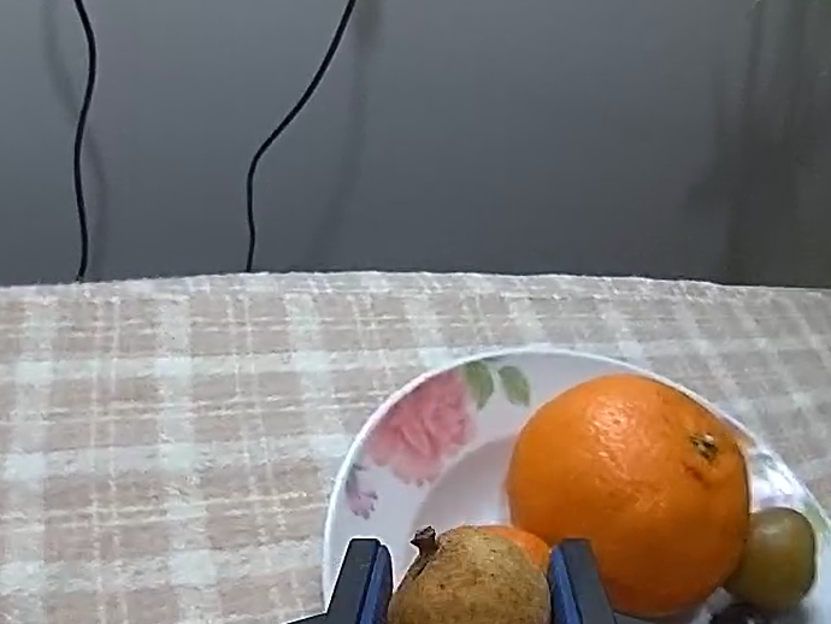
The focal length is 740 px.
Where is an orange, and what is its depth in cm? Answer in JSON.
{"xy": [620, 464], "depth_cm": 18.8}
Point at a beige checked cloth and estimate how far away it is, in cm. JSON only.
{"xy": [33, 572], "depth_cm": 17.0}
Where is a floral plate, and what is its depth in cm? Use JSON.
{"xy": [426, 459], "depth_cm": 21.6}
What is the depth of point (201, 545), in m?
0.197
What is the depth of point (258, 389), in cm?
24.3
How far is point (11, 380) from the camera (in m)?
0.208
